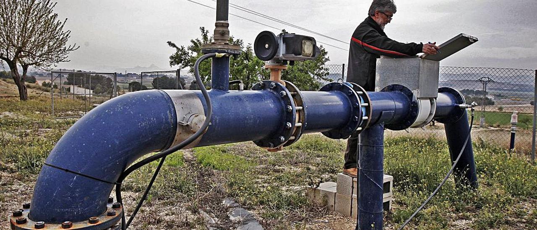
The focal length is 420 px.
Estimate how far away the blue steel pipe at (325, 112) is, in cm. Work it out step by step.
Endpoints: (306, 112), (350, 112)
Actual span ≈ 27.5 cm
Span in pixels = 350 - 306 = 44 px
Distance = focal length · actual span / span in pixels = 420 · 27.5 / 44 = 262.5 cm
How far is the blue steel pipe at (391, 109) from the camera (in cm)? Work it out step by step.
Endpoints: (372, 108), (409, 108)
Actual span ≈ 28.3 cm
Span in pixels = 409 - 372 = 37 px
Distance = focal length · actual span / span in pixels = 420 · 28.3 / 37 = 321.2 cm
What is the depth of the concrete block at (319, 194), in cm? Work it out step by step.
Endpoints: (306, 191), (336, 191)
Actual span ≈ 30.7 cm
Span in pixels = 336 - 306 = 30 px
Distance = focal length · actual span / span in pixels = 420 · 30.7 / 30 = 429.8 cm
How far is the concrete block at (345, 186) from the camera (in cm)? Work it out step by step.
Endpoints: (345, 174), (345, 195)
Actual span ≈ 20.6 cm
Span in pixels = 195 - 174 = 21 px
Distance = focal length · actual span / span in pixels = 420 · 20.6 / 21 = 412.0 cm
